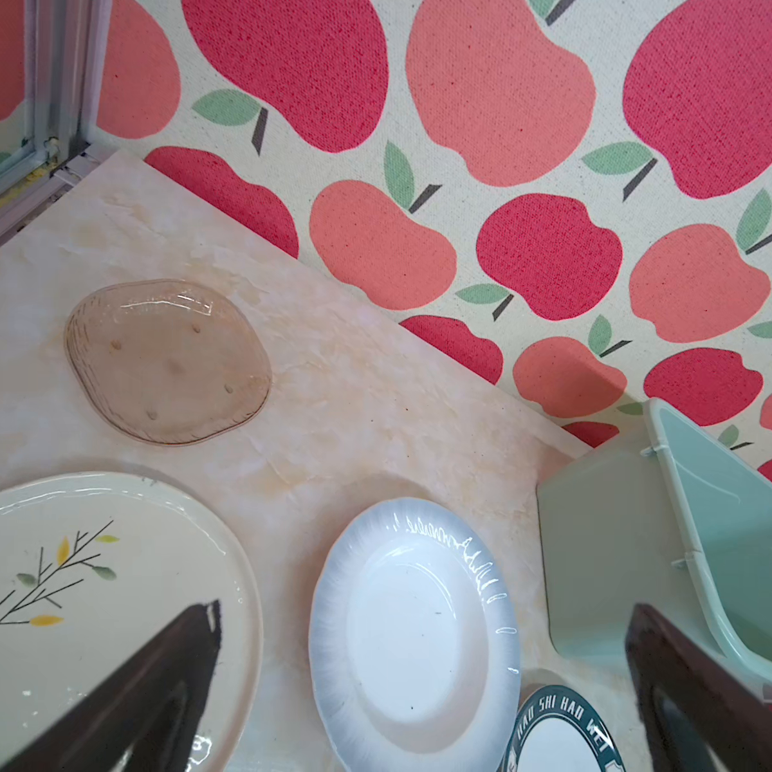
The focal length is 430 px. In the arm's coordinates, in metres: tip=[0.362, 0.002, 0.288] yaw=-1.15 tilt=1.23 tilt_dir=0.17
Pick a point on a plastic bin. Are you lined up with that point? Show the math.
Plastic bin: at (671, 529)
Going straight down, the gripper lands at: (162, 706)
Offset right in the picture ≈ 0.365 m
Offset up in the picture ≈ 0.133 m
Picture right, in the arm's axes = (cos(yaw), sin(yaw)) = (cos(-1.15), sin(-1.15)) = (0.408, -0.913)
Picture up, in the arm's axes = (-sin(yaw), cos(yaw)) = (0.913, 0.408)
Move = offset right · picture right + offset up · picture up = 0.365 · (0.408, -0.913) + 0.133 · (0.913, 0.408) = (0.270, -0.279) m
Goal = tip + move = (0.362, 0.002) + (0.270, -0.279) = (0.632, -0.277) m
Distance to move = √(0.270² + (-0.279)²) = 0.388 m
Lined up (within 0.02 m)? 0.388 ≥ 0.02, so no
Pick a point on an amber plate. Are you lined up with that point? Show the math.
Amber plate: at (169, 363)
Going straight down, the gripper lands at: (162, 706)
Offset right in the picture ≈ -0.073 m
Offset up in the picture ≈ 0.226 m
Picture right, in the arm's axes = (cos(yaw), sin(yaw)) = (cos(-1.15), sin(-1.15)) = (0.408, -0.913)
Picture up, in the arm's axes = (-sin(yaw), cos(yaw)) = (0.913, 0.408)
Move = offset right · picture right + offset up · picture up = -0.073 · (0.408, -0.913) + 0.226 · (0.913, 0.408) = (0.177, 0.159) m
Goal = tip + move = (0.362, 0.002) + (0.177, 0.159) = (0.539, 0.161) m
Distance to move = √(0.177² + 0.159²) = 0.238 m
Lined up (within 0.02 m)? 0.238 ≥ 0.02, so no
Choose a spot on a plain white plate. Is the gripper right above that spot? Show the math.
Plain white plate: at (413, 636)
Going straight down, the gripper lands at: (162, 706)
Offset right in the picture ≈ 0.188 m
Offset up in the picture ≈ 0.056 m
Picture right, in the arm's axes = (cos(yaw), sin(yaw)) = (cos(-1.15), sin(-1.15)) = (0.408, -0.913)
Picture up, in the arm's axes = (-sin(yaw), cos(yaw)) = (0.913, 0.408)
Move = offset right · picture right + offset up · picture up = 0.188 · (0.408, -0.913) + 0.056 · (0.913, 0.408) = (0.128, -0.149) m
Goal = tip + move = (0.362, 0.002) + (0.128, -0.149) = (0.490, -0.147) m
Distance to move = √(0.128² + (-0.149)²) = 0.196 m
Lined up (within 0.02 m)? 0.196 ≥ 0.02, so no
